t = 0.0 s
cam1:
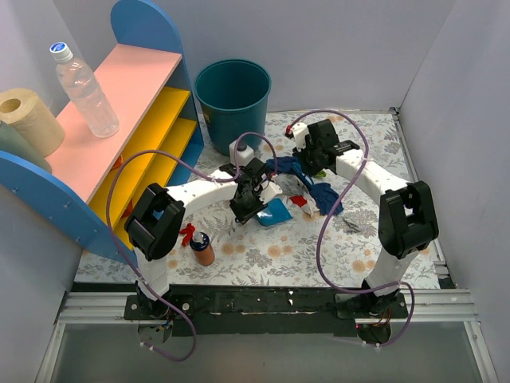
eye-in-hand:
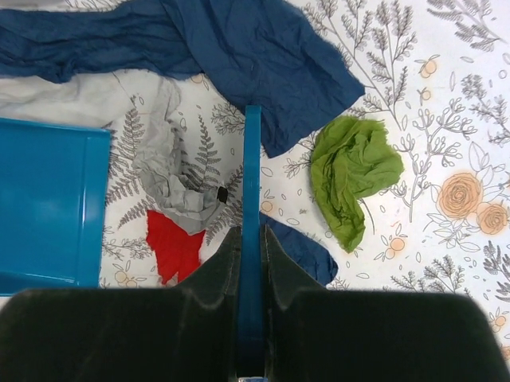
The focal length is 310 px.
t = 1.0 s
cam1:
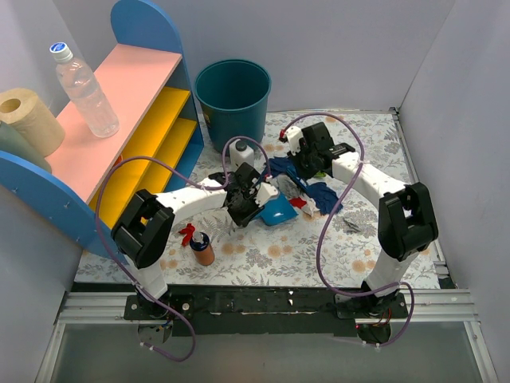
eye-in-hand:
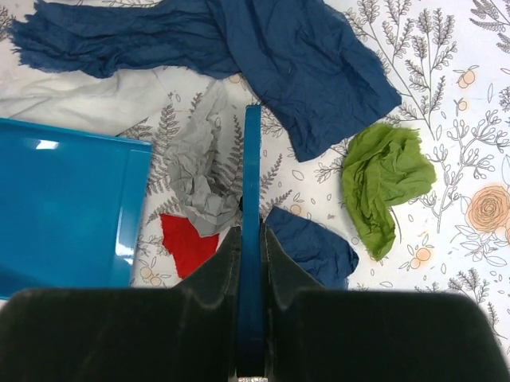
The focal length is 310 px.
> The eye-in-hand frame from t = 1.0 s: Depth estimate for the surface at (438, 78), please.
About 227 mm
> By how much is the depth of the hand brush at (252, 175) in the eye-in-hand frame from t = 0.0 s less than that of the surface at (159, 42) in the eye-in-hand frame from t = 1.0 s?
61 mm
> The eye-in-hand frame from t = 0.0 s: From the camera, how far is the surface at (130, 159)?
About 223 mm
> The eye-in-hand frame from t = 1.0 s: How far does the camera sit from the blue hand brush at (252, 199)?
About 119 mm
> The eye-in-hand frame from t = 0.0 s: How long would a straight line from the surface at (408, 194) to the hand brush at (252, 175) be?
About 174 mm
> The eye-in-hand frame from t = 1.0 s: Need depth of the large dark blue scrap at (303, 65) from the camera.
About 200 mm
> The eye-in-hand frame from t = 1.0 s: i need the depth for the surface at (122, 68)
About 194 mm
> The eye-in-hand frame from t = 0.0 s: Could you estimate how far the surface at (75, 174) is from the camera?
About 219 mm
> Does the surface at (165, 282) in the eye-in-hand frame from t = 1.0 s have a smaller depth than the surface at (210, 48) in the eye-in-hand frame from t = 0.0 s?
No
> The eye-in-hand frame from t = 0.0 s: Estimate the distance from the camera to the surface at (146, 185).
About 228 mm
